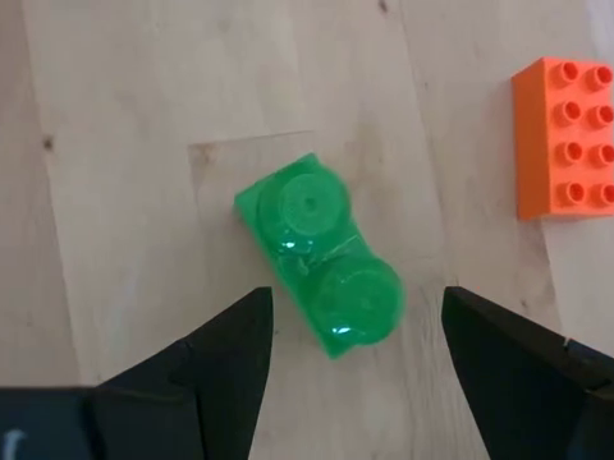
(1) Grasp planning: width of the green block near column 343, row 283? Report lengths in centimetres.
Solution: 2.9 centimeters.
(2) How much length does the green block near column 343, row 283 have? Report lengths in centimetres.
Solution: 5.8 centimeters.
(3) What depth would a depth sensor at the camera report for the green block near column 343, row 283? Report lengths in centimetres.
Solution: 12.0 centimeters.
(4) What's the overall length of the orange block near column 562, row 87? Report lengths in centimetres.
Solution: 6.0 centimeters.
